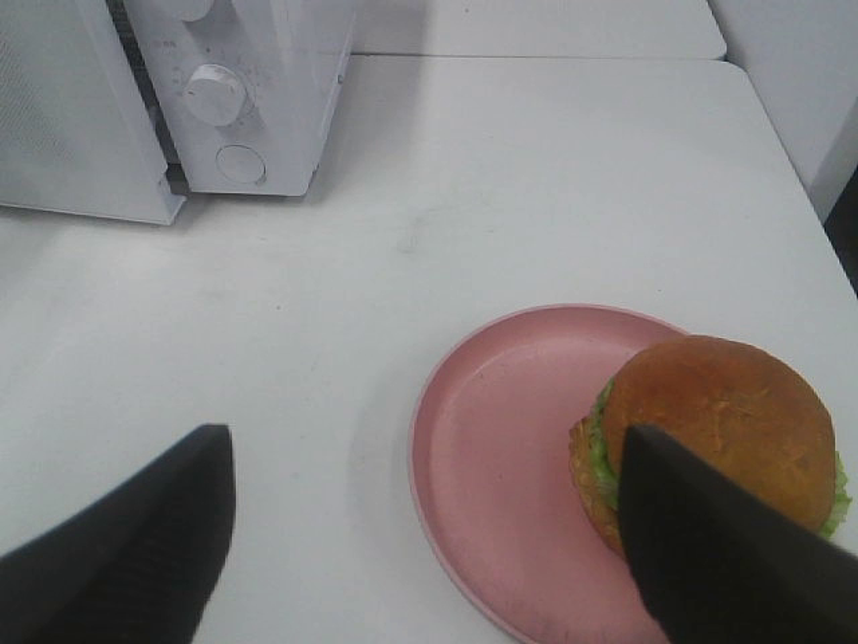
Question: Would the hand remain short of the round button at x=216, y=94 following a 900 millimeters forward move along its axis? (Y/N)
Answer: N

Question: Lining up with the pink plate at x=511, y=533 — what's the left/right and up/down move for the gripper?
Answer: 47 millimeters right, 169 millimeters down

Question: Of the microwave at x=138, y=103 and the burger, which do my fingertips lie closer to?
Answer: the burger

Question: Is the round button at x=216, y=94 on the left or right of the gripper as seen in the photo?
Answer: left

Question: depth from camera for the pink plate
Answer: 352 millimeters

